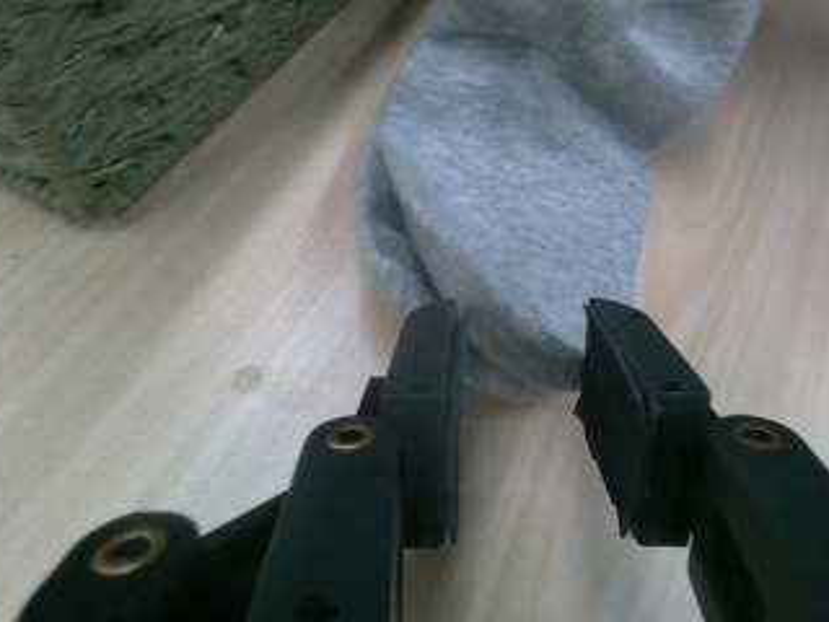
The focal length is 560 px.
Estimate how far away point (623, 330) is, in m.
0.087
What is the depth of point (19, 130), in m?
0.104
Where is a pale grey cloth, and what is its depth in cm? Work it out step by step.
Position in the image: (547, 86)
Opposite edges: (392, 94), (645, 207)
Span in pixels = sqrt((645 - 392)^2 + (207 - 94)^2) = 277 px
Physical span: about 7.1 cm
Distance = focal length * physical span / span in pixels = 560 * 7.1 / 277 = 14.4 cm
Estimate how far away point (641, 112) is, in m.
0.163
